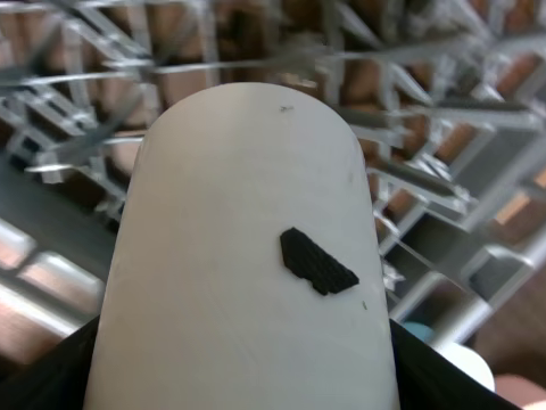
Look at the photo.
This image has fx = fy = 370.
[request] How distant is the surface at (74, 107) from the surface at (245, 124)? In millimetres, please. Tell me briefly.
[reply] About 170 millimeters, straight-line.
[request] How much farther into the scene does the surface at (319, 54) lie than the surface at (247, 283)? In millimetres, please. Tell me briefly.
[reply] 161 millimeters.
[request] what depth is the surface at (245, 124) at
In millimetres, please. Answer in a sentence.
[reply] I'd estimate 83 millimeters.
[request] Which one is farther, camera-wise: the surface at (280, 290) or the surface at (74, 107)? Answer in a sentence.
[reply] The surface at (74, 107) sits farther back.
